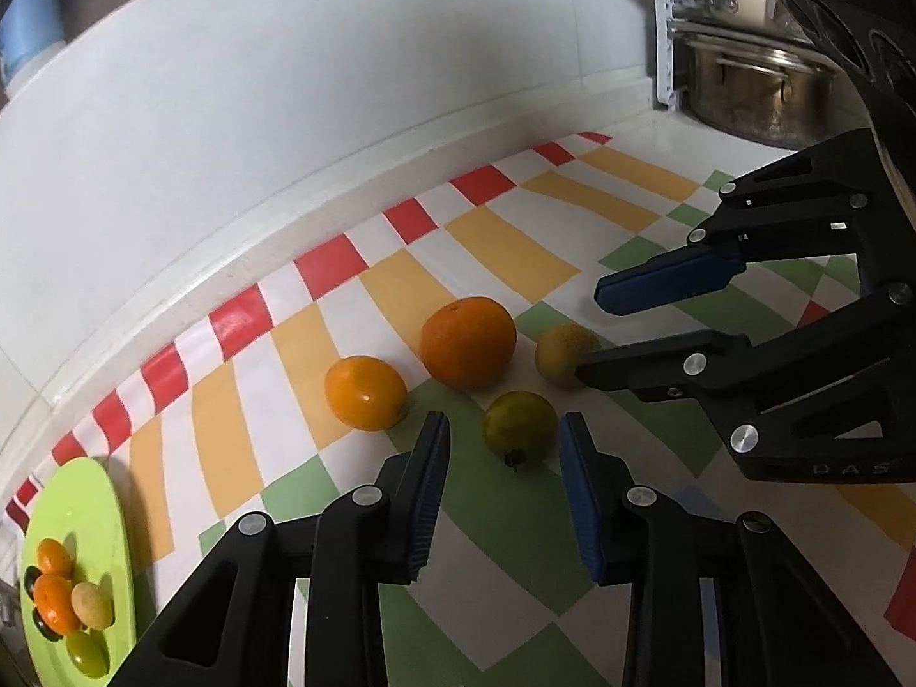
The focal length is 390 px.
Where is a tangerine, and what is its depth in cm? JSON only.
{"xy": [467, 343], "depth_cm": 15.5}
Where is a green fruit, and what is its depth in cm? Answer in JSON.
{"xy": [520, 421], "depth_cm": 13.2}
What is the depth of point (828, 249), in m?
0.096
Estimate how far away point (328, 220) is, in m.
0.252
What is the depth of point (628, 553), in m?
0.064
